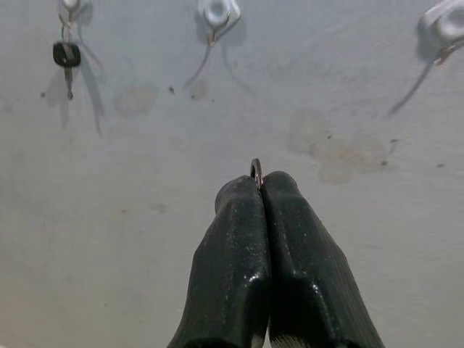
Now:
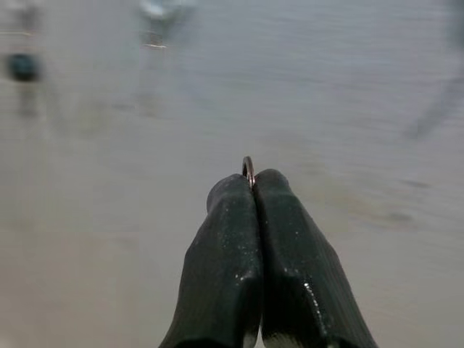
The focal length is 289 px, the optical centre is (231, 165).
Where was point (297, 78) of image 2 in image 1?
[320, 74]
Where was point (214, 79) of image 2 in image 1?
[258, 72]
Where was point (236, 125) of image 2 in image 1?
[272, 105]
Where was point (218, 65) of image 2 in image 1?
[262, 62]
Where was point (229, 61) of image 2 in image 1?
[271, 60]
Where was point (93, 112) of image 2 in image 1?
[137, 95]
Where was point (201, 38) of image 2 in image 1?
[249, 42]
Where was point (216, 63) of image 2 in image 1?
[260, 61]
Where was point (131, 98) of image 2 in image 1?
[180, 85]
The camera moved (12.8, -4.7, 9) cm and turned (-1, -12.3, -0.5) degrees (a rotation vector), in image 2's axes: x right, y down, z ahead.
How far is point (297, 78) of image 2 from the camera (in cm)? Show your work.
In image 1: (320, 74)
Lens distortion: small
With the camera's turn undone = (320, 74) rotated by (1, 12.3, 0.5) degrees = (396, 60)
Shift in x = 396 - 297 = 99 px
Pixels from centre = 396 - 231 = 165 px
Depth = (focal length * move right - pixels from centre * move ahead) / shift = (289 * 12.8 - 165 * 9) / 99 = (3699.2 - 1485) / 99 = 2214.2 / 99 = 22.4 cm
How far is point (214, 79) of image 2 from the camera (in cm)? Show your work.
In image 1: (258, 72)
Lens distortion: small
With the camera's turn undone = (258, 72) rotated by (1, 12.3, 0.5) degrees = (324, 63)
Shift in x = 324 - 214 = 110 px
Pixels from centre = 324 - 231 = 93 px
Depth = (focal length * move right - pixels from centre * move ahead) / shift = (289 * 12.8 - 93 * 9) / 110 = (3699.2 - 837) / 110 = 2862.2 / 110 = 26.0 cm
